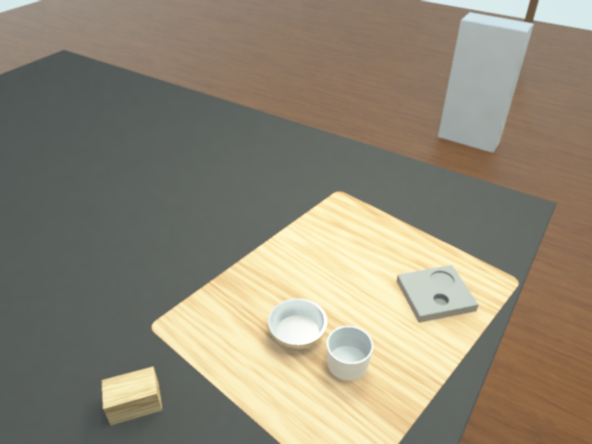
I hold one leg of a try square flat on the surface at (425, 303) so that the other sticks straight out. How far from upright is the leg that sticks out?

0 degrees

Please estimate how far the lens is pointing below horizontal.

40 degrees

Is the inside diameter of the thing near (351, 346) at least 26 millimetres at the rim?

yes

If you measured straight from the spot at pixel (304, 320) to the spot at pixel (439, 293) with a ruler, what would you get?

193 millimetres

